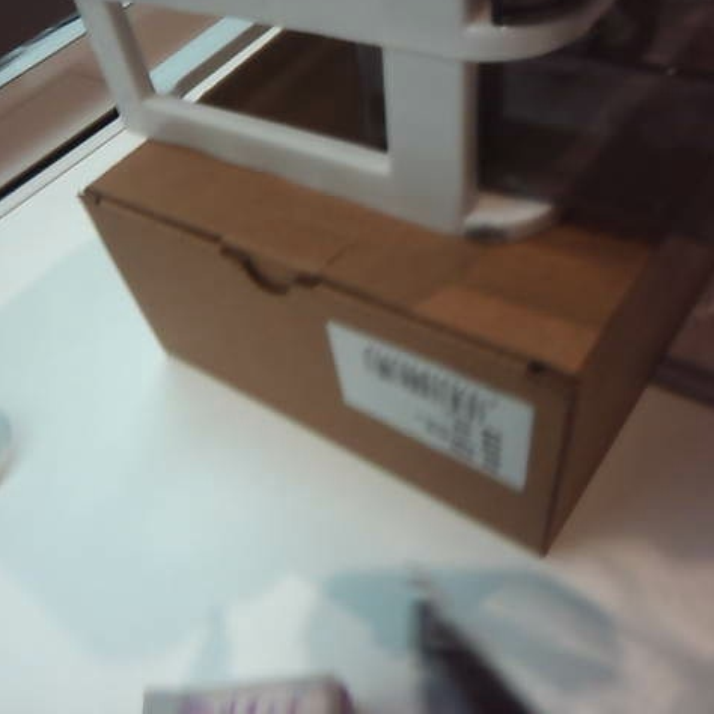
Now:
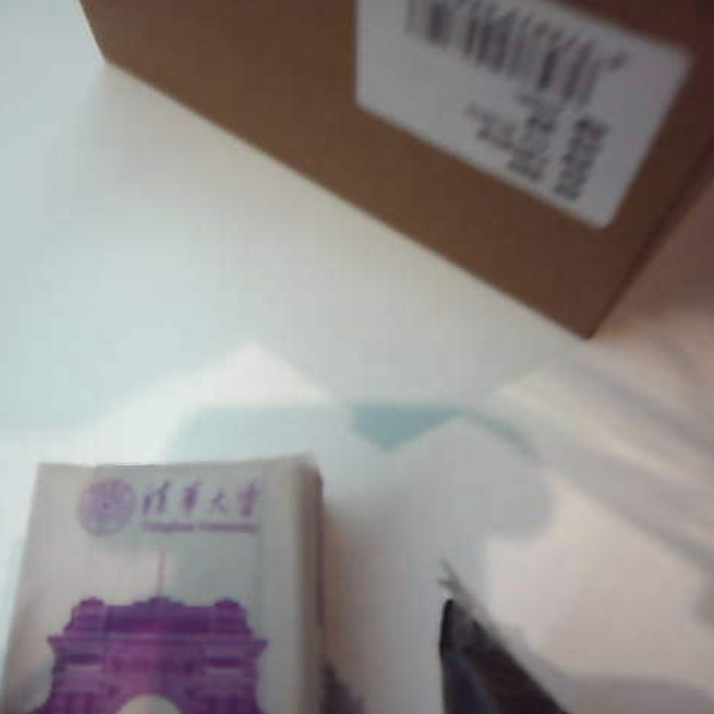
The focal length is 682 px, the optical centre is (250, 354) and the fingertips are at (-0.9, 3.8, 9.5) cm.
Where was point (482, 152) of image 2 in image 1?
[432, 440]
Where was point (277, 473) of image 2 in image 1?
[311, 690]
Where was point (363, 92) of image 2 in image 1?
[348, 397]
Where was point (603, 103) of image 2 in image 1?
[493, 424]
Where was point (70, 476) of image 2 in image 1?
[168, 700]
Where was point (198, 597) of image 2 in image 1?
out of view
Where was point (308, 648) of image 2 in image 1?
out of view
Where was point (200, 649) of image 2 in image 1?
out of view
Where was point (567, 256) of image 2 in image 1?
[506, 505]
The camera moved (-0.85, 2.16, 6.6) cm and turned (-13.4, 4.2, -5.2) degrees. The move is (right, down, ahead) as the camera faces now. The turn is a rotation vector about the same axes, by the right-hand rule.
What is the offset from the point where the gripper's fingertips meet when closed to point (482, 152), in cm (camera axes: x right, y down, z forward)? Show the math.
Match in image 1: (432, 440)
Lens distortion: small
Without the rotation = (432, 440) rotated by (13.4, -4.2, 5.2) degrees = (377, 293)
Shift in y = 293 - 152 = 141 px
Pixels from centre = 293 - 354 = -61 px
Depth = (focal length * move down - pixels from centre * move ahead) / shift = (682 * 2.16 - (-61) * 6.6) / 141 = (1473.12 - (-402.6)) / 141 = 1875.72 / 141 = 13.3 cm
Right of the camera = (x - centre x) * depth / focal length = (482 - 250) * 13.3 / 682 = 4.5 cm
Down from the camera = (y - centre y) * depth / focal length = (152 - 354) * 13.3 / 682 = -3.9 cm
Offset = (right, down, depth) - fingertips = (4.5, -3.9, 13.3) - (-0.9, 3.8, 9.5) = (5.4, -7.7, 3.8) cm
Between the fingers? no
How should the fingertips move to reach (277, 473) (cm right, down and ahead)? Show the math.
Match in image 1: (311, 690)
Lens distortion: small
Without the rotation = (311, 690) rotated by (13.4, -4.2, 5.2) degrees = (237, 510)
Shift in x = 237 - 277 = -40 px
Pixels from centre = 237 - 250 = -13 px
Depth = (focal length * move right - pixels from centre * move ahead) / shift = (682 * (-0.85) - (-13) * 6.6) / (-40) = (-579.7 - (-85.8)) / (-40) = -493.9 / (-40) = 12.3 cm
Right of the camera = (x - centre x) * depth / focal length = (277 - 250) * 12.3 / 682 = 0.5 cm
Down from the camera = (y - centre y) * depth / focal length = (473 - 354) * 12.3 / 682 = 2.1 cm
Offset = (right, down, depth) - fingertips = (0.5, 2.1, 12.3) - (-0.9, 3.8, 9.5) = (1.4, -1.7, 2.8) cm
Between the fingers? no
